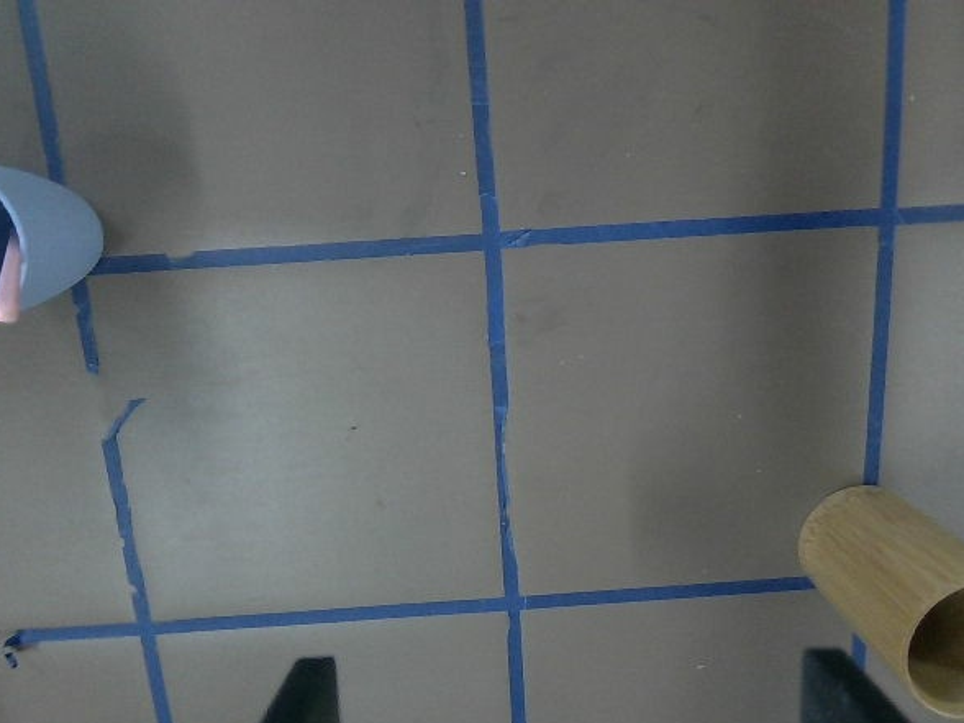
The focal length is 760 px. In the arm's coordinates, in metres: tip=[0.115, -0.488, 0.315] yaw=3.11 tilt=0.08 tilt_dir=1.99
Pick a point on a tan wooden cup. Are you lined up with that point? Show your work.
Tan wooden cup: at (915, 607)
Spot straight below the gripper: (509, 391)
Offset right in the image ~ 0.198 m
Offset up in the image ~ -0.096 m
Image right, in the arm's axes = (cos(yaw), sin(yaw)) = (cos(3.11), sin(3.11)) = (-1.000, 0.032)
Image up, in the arm's axes = (-sin(yaw), cos(yaw)) = (-0.032, -1.000)
Move = offset right * image right + offset up * image up = 0.198 * (-1.000, 0.032) + (-0.096) * (-0.032, -1.000) = (-0.195, 0.102) m
Goal = tip + move = (0.115, -0.488) + (-0.195, 0.102) = (-0.080, -0.386) m
Length of the move = sqrt((-0.195)**2 + 0.102**2) = 0.220 m
Lined up (within 0.02 m)? 0.220 >= 0.02, so no
